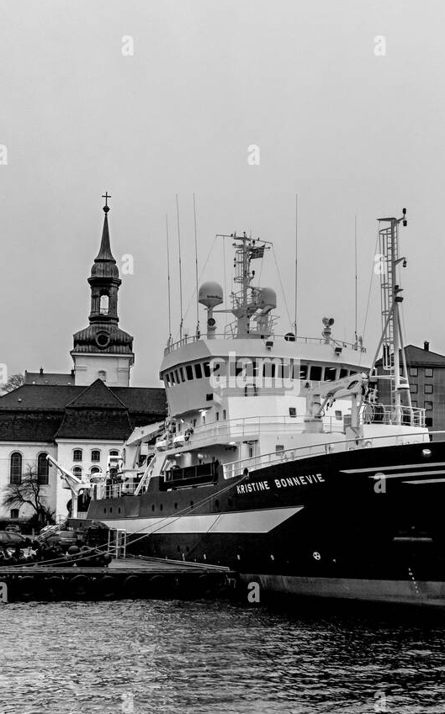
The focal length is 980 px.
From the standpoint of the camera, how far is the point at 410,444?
29984mm

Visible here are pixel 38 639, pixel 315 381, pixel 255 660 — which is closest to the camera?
pixel 255 660

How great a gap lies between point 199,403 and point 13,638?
18929 mm

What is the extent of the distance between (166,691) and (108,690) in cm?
126

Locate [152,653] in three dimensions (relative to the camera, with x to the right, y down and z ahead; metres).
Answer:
(-1.77, 7.49, 24.41)

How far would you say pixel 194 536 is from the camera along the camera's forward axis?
4255 cm

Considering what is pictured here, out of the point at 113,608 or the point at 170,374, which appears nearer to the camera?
the point at 113,608

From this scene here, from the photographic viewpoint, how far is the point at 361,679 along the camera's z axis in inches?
817

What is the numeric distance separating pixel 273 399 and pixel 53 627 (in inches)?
625

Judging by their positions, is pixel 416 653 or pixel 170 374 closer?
pixel 416 653

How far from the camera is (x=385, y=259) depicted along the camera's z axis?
39975 mm

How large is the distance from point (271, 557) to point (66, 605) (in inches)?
306

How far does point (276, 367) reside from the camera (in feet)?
141

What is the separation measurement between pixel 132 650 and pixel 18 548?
2399 cm

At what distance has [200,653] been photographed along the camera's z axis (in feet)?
79.5

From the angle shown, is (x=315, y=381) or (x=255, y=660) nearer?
(x=255, y=660)

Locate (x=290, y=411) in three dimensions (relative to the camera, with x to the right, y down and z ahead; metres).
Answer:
(2.94, 2.36, 42.08)

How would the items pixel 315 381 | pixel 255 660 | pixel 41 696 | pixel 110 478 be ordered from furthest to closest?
pixel 110 478 > pixel 315 381 > pixel 255 660 > pixel 41 696

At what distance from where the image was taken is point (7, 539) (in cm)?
5464

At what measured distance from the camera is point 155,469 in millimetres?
50608

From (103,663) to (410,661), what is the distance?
735 centimetres

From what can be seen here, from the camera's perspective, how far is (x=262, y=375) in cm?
4308

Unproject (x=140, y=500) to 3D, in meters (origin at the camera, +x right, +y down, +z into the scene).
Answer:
(-4.29, 7.50, 50.85)
